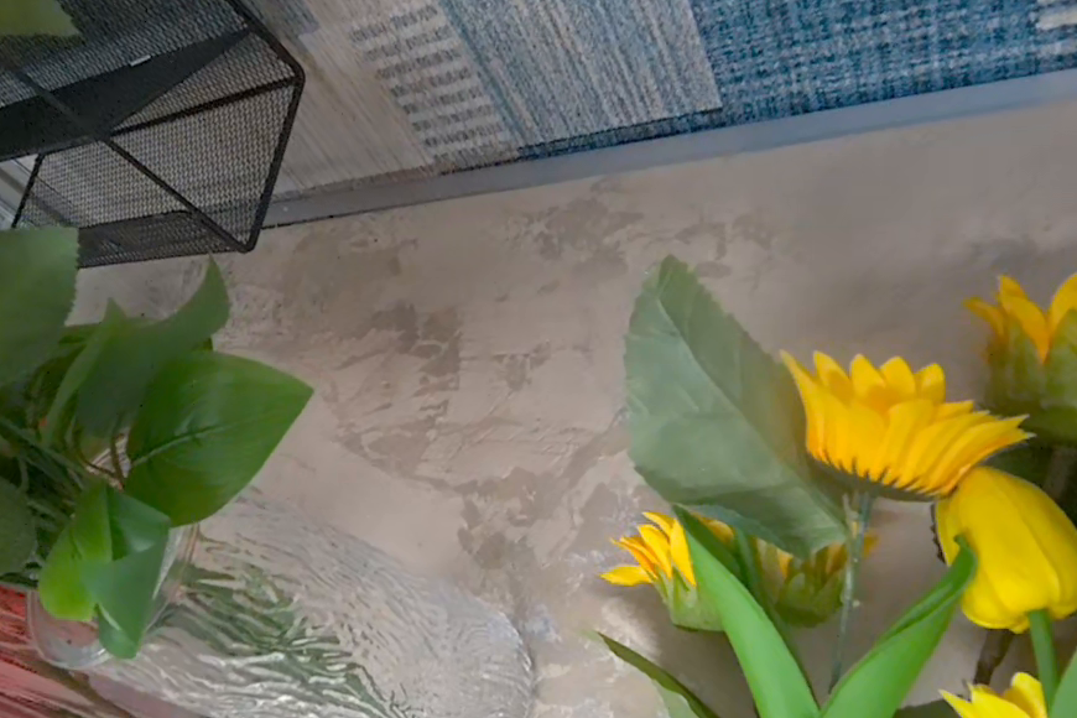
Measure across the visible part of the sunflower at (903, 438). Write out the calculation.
Actual span ≈ 4.0 cm
Edge pixels: (901, 497), (907, 364)
Span in pixels = √((907 - 901)² + (497 - 364)²) = 133 px
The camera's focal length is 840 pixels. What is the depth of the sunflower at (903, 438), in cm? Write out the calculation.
Distance from the camera = focal length × actual span / span in pixels = 840 × 4.0 / 133 = 25.3 cm
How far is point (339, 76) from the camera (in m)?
0.53
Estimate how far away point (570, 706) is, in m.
0.36
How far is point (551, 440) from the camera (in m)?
0.42
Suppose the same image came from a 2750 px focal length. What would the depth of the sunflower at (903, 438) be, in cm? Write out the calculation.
Distance from the camera = focal length × actual span / span in pixels = 2750 × 4.0 / 133 = 82.7 cm
